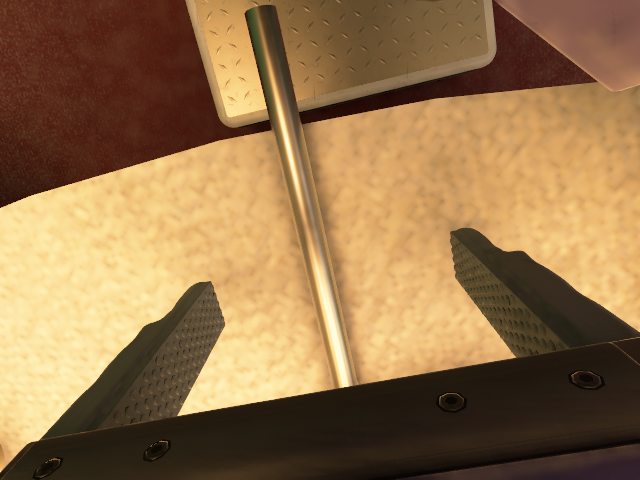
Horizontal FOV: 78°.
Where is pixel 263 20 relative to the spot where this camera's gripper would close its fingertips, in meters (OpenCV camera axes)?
(-0.029, -0.109, -0.020)

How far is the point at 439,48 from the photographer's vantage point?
694 mm

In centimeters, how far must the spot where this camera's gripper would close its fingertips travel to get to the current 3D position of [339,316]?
2.9

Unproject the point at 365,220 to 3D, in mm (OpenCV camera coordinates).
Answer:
(23, -10, 200)

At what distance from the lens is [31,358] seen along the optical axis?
22.9 cm

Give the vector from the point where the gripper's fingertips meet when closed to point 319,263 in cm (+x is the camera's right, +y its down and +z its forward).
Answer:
(-0.6, -0.7, 0.9)

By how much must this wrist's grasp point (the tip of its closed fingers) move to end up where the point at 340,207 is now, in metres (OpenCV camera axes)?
(0.004, -0.035, 0.014)

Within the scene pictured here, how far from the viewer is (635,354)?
0.252 ft

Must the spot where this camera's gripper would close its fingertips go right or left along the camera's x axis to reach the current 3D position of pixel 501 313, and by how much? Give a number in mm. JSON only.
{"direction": "right", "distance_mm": 51}

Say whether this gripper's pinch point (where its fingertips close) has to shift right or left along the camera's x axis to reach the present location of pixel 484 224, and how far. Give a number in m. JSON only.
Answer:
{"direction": "right", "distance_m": 0.077}

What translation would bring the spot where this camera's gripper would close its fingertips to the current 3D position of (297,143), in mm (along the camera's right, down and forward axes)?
(-16, -62, -6)

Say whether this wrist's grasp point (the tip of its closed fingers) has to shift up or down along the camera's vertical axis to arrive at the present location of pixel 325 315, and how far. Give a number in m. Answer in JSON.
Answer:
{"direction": "down", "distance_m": 0.020}

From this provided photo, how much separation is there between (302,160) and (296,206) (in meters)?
0.021

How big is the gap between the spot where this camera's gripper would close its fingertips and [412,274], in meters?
0.048

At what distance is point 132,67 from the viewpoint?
0.883 m

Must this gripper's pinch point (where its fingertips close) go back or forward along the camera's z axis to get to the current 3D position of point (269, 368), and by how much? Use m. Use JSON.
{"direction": "forward", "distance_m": 0.041}

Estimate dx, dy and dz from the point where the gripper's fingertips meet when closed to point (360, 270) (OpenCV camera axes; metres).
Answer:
(0.015, -0.003, 0.023)

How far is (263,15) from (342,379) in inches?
6.99

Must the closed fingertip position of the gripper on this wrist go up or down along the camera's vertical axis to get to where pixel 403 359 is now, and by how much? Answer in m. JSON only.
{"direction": "down", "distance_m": 0.048}
